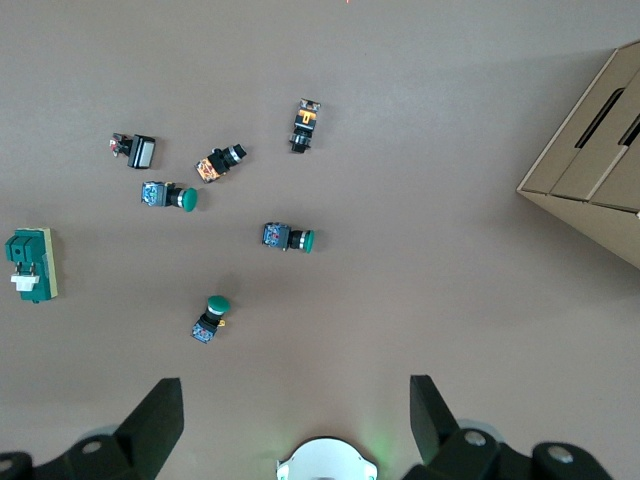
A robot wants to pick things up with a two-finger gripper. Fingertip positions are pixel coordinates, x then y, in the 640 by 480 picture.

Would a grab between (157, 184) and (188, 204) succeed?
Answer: No

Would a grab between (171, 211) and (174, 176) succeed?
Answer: Yes

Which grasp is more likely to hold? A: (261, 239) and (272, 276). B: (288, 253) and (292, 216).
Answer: B

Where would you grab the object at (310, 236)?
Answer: [[286, 251], [292, 218]]

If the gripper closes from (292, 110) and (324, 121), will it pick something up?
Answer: Yes

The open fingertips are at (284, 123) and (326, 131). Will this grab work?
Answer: Yes

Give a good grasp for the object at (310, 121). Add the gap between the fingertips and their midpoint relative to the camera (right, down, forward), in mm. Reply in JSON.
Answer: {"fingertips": [[289, 122], [320, 132]], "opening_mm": 50, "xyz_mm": [-26, -174, 591]}

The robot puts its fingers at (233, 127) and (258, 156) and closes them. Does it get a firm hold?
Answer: No

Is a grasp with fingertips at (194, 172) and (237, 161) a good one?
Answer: No

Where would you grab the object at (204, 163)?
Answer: [[210, 147], [233, 176]]

